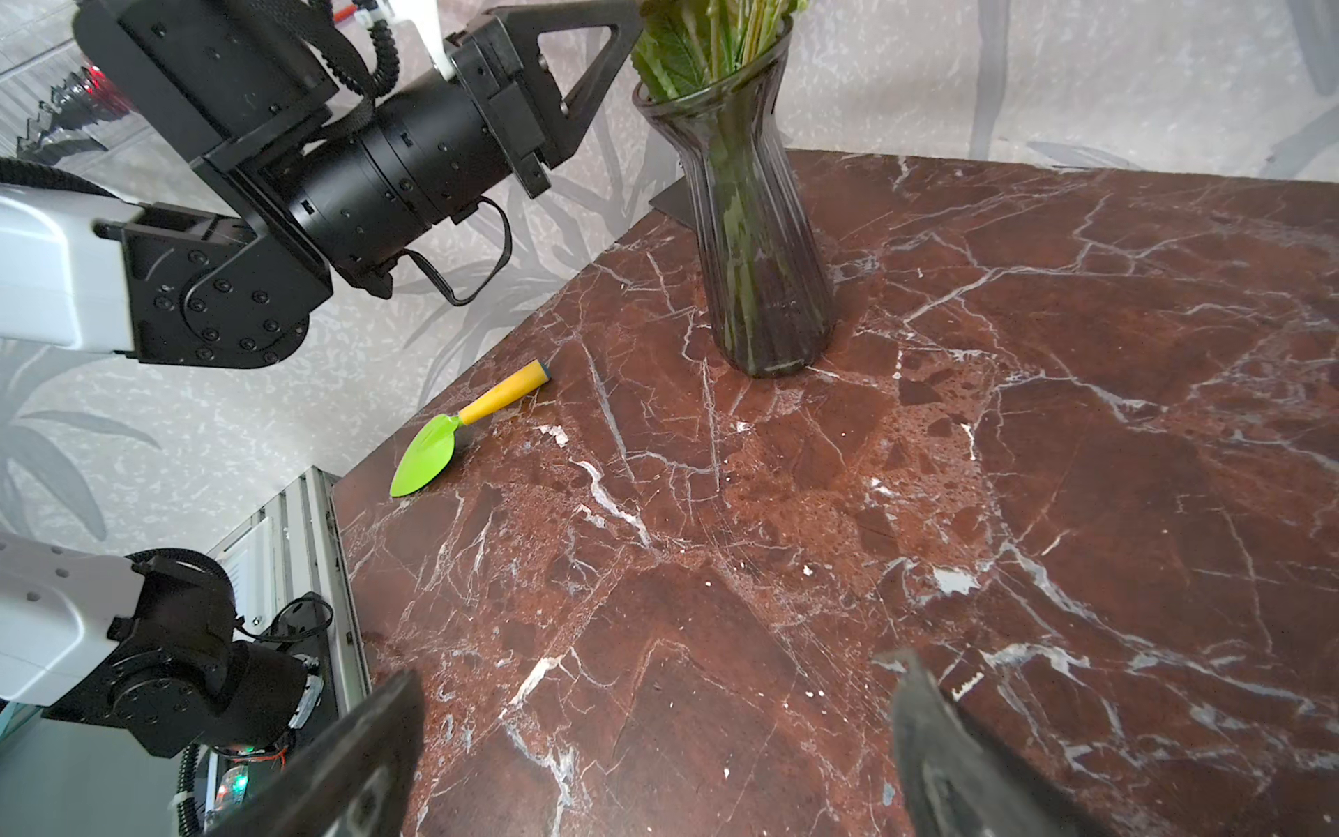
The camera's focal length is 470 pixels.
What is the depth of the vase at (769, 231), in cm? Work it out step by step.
Real size: about 20.4 cm
Opposite edges: (719, 81), (812, 361)
Size in pixels = sqrt((812 - 719)^2 + (361 - 81)^2) = 295 px
Distance from the camera = focal length * real size / size in pixels = 470 * 20.4 / 295 = 32.5 cm
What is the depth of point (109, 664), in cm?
26.6
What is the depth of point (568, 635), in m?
0.33
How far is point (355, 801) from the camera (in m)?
0.07
